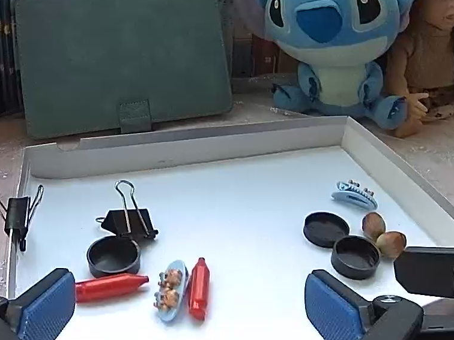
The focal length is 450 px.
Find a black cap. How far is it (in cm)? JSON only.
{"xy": [112, 256], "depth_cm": 27.8}
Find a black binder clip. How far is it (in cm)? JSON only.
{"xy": [130, 219], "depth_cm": 29.5}
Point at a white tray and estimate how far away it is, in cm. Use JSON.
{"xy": [398, 166], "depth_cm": 35.1}
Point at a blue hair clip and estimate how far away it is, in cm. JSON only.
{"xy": [171, 288], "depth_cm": 25.3}
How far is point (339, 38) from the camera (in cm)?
41.6
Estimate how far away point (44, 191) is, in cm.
34.6
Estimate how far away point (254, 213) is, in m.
0.336
